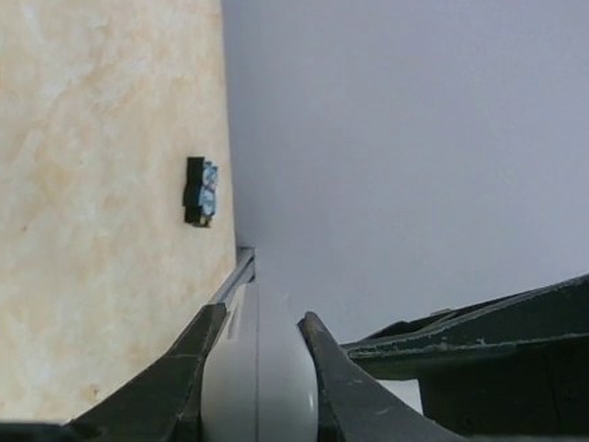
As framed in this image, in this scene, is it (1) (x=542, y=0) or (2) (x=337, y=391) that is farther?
(1) (x=542, y=0)

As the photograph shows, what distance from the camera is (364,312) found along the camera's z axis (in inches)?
33.10

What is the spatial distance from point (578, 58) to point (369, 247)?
1.111 feet

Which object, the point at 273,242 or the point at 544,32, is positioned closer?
the point at 544,32

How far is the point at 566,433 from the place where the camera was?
0.190 meters

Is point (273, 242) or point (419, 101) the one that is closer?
point (419, 101)

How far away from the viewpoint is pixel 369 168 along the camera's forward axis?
2.564 feet

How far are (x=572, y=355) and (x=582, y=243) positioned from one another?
62.3 centimetres

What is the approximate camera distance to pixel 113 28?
44.4 centimetres

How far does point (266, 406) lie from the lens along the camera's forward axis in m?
0.076

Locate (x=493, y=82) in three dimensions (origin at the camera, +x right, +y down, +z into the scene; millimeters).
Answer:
(238, -166, 723)

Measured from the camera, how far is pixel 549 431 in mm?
193

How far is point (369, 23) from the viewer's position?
730mm

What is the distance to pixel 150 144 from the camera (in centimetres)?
51.8

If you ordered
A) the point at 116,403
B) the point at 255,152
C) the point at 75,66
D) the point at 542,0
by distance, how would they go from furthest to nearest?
the point at 255,152 > the point at 542,0 > the point at 75,66 > the point at 116,403

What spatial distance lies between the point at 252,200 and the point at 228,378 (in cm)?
75.3

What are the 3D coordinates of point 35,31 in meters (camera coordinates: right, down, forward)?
(-0.160, -0.116, 0.351)

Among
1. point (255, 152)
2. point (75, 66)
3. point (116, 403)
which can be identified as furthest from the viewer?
point (255, 152)

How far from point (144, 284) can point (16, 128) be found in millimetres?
211

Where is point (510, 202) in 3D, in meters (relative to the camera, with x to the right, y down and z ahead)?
(0.274, -0.023, 0.759)

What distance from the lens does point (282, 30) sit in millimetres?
752

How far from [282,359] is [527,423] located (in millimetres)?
151

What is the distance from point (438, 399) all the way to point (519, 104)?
23.06 inches
